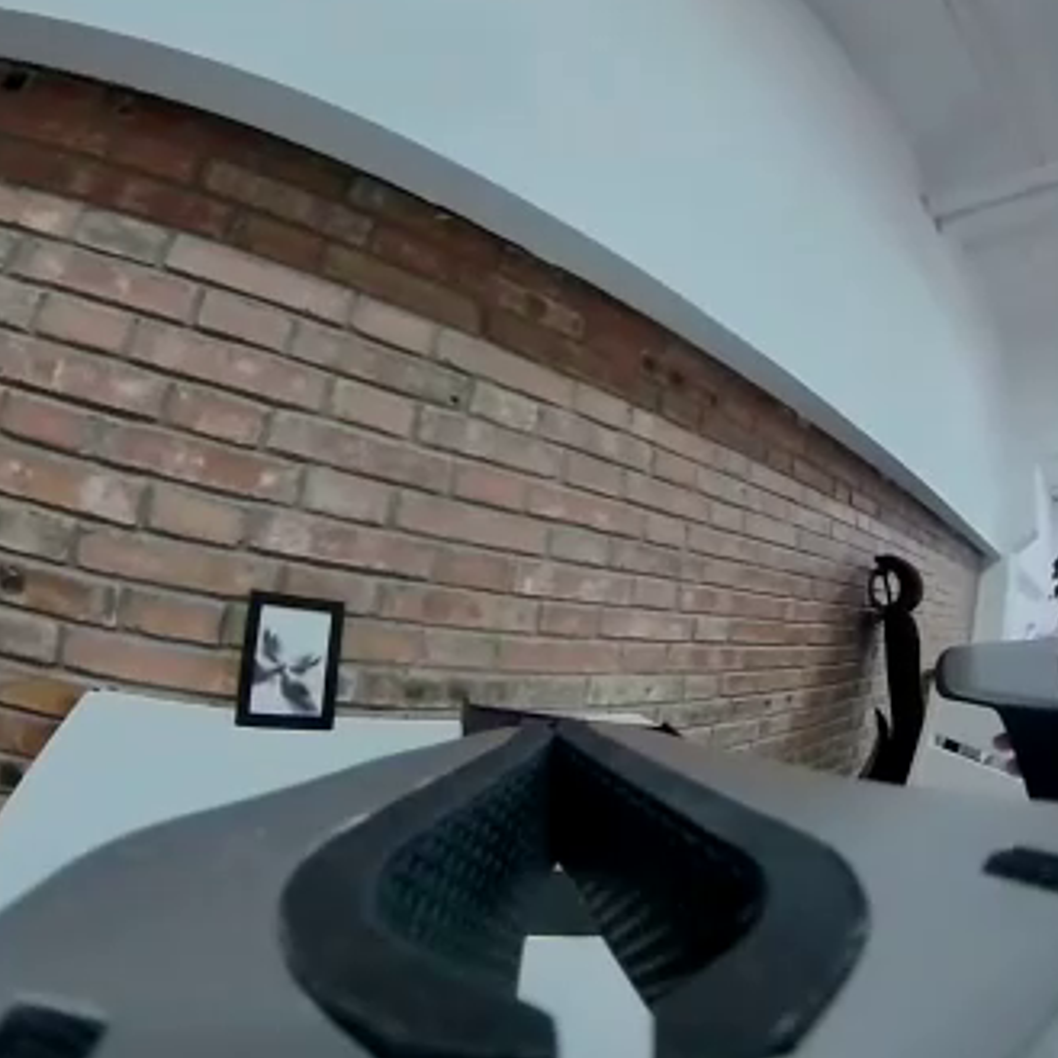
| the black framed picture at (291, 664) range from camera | 49.8 centimetres. |
